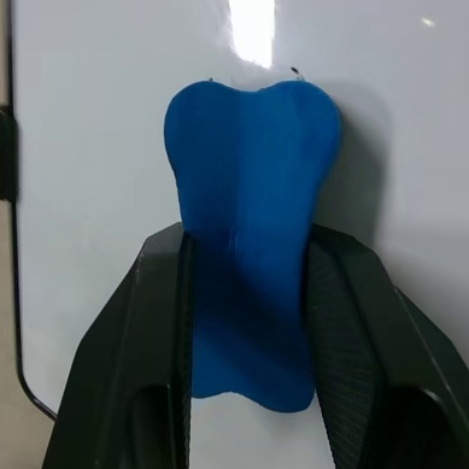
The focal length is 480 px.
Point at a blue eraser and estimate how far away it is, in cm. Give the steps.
Location: (251, 154)
Edge pixels: (252, 92), (252, 399)
Span in the image = 399 − 92 = 307 px
Actual span ≈ 5.9 cm
Depth = focal length × actual span / span in the image = 480 × 5.9 / 307 = 9.2 cm
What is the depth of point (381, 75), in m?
0.092
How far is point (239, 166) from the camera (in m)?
0.088
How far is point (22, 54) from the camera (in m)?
0.148
